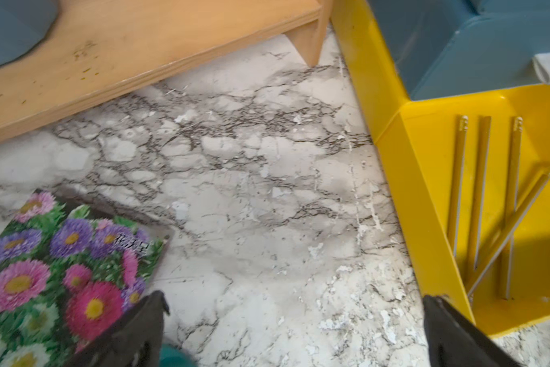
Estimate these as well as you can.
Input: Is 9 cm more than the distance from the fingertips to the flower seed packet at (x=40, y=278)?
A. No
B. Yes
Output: A.
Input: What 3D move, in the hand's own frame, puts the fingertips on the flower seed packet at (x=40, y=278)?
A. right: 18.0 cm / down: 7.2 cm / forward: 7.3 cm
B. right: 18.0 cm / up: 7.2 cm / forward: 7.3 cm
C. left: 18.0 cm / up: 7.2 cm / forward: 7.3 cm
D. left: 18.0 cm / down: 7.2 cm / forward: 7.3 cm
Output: D.
